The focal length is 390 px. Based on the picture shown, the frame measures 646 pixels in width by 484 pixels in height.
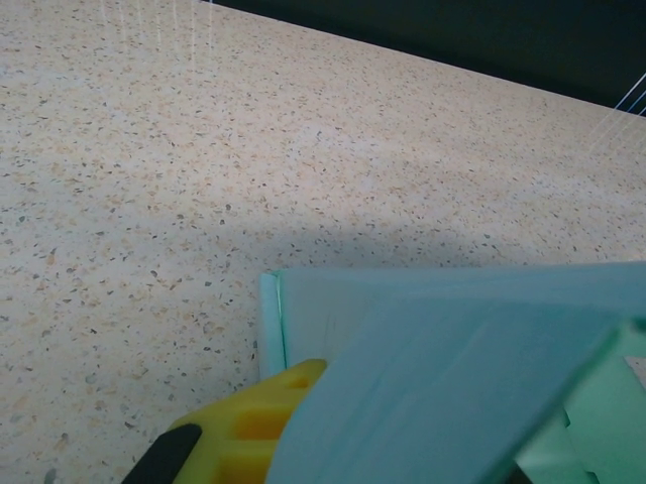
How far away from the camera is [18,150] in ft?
0.701

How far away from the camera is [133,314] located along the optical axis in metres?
0.173

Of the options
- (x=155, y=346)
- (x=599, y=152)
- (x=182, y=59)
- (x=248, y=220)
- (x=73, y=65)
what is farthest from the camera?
(x=599, y=152)

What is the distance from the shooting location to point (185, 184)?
0.228m

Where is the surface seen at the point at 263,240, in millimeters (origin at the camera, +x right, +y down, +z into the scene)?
(-32, -1, 216)

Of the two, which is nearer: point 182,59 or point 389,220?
point 389,220

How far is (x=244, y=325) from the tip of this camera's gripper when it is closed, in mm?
97

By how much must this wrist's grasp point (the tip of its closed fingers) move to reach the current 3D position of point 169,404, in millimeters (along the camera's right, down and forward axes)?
(-62, 30, 61)

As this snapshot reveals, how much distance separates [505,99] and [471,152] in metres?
0.132

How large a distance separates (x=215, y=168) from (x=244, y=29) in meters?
0.199

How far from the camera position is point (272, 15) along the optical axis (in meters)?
0.421

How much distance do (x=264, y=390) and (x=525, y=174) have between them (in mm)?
319

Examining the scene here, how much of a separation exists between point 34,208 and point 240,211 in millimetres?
102

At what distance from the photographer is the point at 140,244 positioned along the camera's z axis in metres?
0.196

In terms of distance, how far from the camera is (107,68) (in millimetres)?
279

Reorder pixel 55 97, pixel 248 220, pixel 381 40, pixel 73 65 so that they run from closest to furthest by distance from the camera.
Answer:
pixel 248 220 → pixel 55 97 → pixel 73 65 → pixel 381 40

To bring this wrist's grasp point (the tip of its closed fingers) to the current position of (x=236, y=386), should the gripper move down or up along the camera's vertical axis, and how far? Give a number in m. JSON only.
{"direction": "down", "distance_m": 0.027}

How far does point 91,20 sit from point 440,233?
1.048 ft

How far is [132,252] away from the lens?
19.2 cm

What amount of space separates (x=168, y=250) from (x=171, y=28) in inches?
9.41

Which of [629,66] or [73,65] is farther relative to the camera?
[629,66]

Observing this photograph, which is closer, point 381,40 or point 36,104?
point 36,104

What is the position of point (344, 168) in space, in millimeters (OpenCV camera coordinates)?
(15, -50, 272)

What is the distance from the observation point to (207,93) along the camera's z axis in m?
0.289

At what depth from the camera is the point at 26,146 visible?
217mm

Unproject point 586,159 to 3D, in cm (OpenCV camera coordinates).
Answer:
(25.1, -7.8, 37.0)

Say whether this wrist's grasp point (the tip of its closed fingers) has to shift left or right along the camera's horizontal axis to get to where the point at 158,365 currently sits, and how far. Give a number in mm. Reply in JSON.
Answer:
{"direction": "left", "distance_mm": 69}
